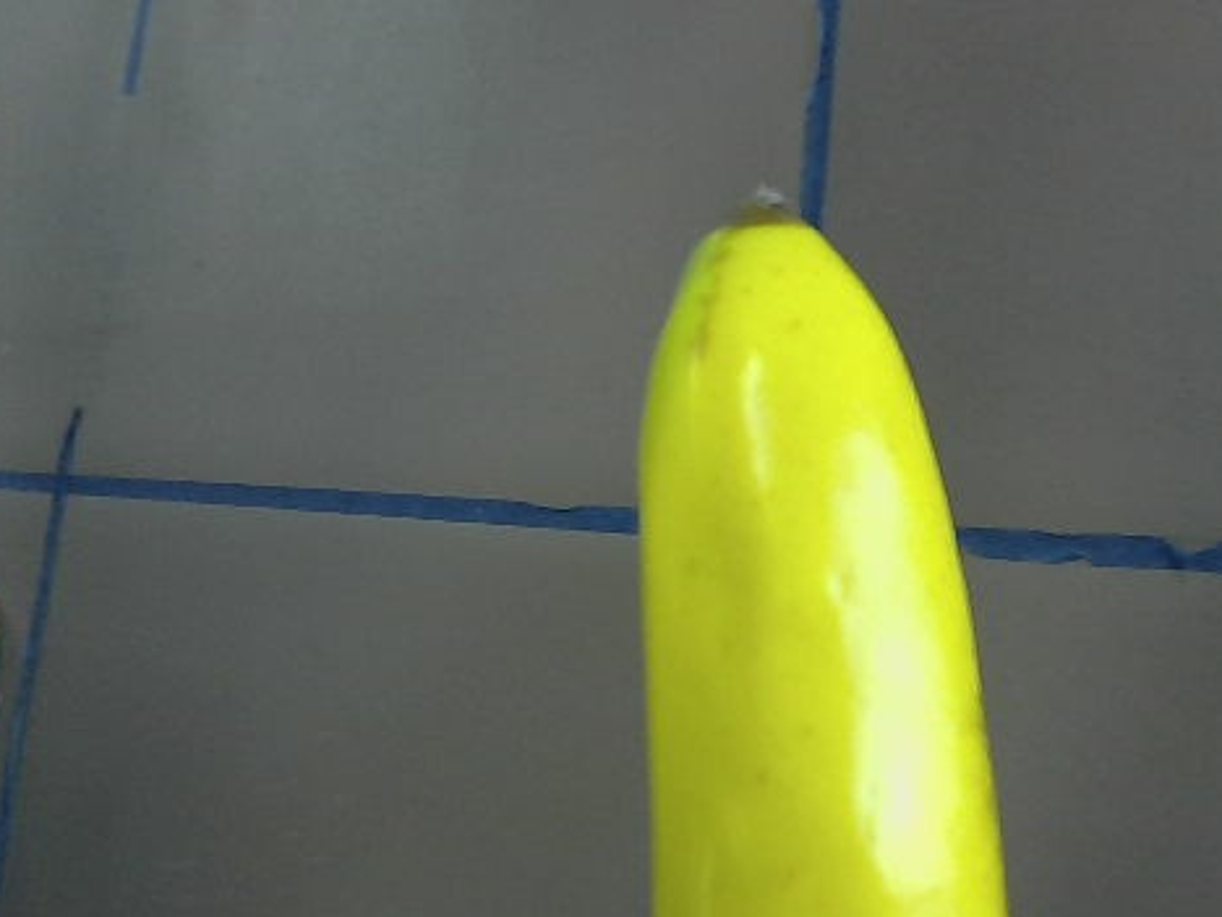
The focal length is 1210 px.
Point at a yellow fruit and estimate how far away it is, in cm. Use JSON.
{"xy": [829, 879], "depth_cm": 11.4}
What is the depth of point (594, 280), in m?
0.473
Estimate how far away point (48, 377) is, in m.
0.626
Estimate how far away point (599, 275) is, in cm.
47.2
